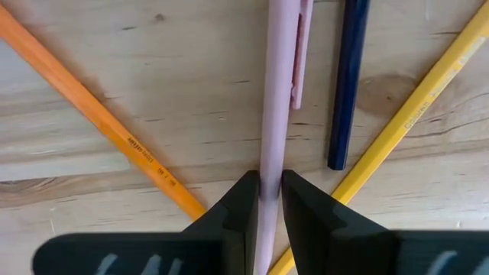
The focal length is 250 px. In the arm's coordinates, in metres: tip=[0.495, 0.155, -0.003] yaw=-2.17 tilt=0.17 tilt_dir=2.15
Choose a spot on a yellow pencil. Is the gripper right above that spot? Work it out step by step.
Yellow pencil: pixel (466, 45)
Going straight down, the gripper lands at: (272, 179)
Offset right in the picture ≈ 0.059 m
Offset up in the picture ≈ 0.057 m
Picture right, in the arm's axes = (cos(yaw), sin(yaw)) = (cos(-2.17), sin(-2.17)) = (-0.564, -0.826)
Picture up, in the arm's axes = (-sin(yaw), cos(yaw)) = (0.826, -0.564)
Move = offset right × picture right + offset up × picture up = 0.059 × (-0.564, -0.826) + 0.057 × (0.826, -0.564) = (0.014, -0.081) m
Target = tip + move = (0.495, 0.155) + (0.014, -0.081) = (0.509, 0.074) m
Distance to move = √(0.014² + (-0.081)²) = 0.082 m
Lined up (within 0.02 m)? 0.082 ≥ 0.02, so no
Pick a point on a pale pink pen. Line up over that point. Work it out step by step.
Pale pink pen: pixel (289, 11)
Going straight down, the gripper lands at: (272, 179)
Offset right in the picture ≈ 0.002 m
Offset up in the picture ≈ 0.067 m
Picture right, in the arm's axes = (cos(yaw), sin(yaw)) = (cos(-2.17), sin(-2.17)) = (-0.564, -0.826)
Picture up, in the arm's axes = (-sin(yaw), cos(yaw)) = (0.826, -0.564)
Move = offset right × picture right + offset up × picture up = 0.002 × (-0.564, -0.826) + 0.067 × (0.826, -0.564) = (0.054, -0.039) m
Target = tip + move = (0.495, 0.155) + (0.054, -0.039) = (0.549, 0.116) m
Distance to move = √(0.054² + (-0.039)²) = 0.067 m
Already lined up (within 0.02 m)? 0.067 ≥ 0.02, so no
